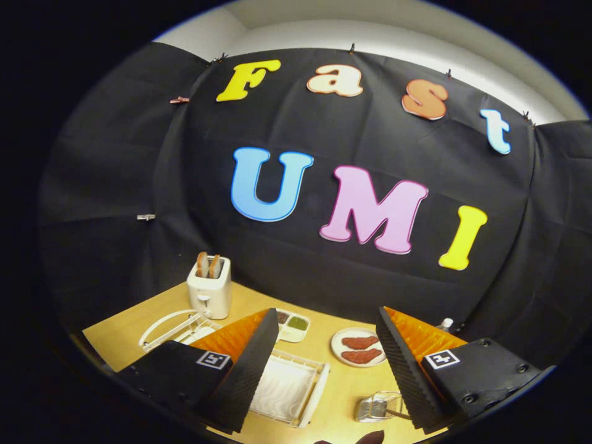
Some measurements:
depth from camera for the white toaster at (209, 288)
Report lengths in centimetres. 51.2cm
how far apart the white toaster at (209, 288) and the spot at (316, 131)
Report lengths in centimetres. 70.7cm
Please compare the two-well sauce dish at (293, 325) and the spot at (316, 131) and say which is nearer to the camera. The two-well sauce dish at (293, 325)
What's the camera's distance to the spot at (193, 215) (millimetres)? 919mm
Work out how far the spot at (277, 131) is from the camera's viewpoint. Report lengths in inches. 29.1in
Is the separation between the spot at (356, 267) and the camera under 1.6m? Yes
